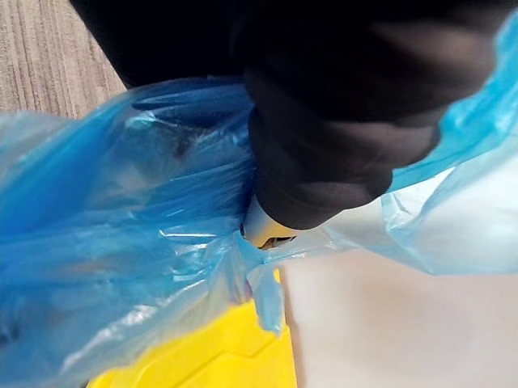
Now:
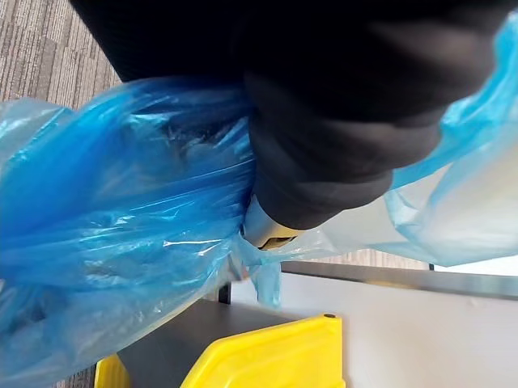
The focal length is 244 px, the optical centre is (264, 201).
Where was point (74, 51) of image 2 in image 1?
out of view
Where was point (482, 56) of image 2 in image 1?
on the gripper
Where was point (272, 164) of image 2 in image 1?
on the gripper
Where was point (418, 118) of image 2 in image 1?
on the gripper
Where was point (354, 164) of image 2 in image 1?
on the gripper
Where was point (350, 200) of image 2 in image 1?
on the gripper
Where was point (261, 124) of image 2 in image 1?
on the gripper
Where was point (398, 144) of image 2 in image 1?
on the gripper
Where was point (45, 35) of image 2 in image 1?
out of view
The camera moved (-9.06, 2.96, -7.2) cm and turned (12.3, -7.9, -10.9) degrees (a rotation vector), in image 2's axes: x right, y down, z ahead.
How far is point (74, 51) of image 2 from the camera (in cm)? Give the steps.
Same point in image 1: out of view, so can't triangulate
Depth: about 69.1 cm
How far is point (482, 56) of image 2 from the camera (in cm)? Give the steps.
Same point in image 1: it moves with the camera, so can't triangulate
Depth: about 4.8 cm
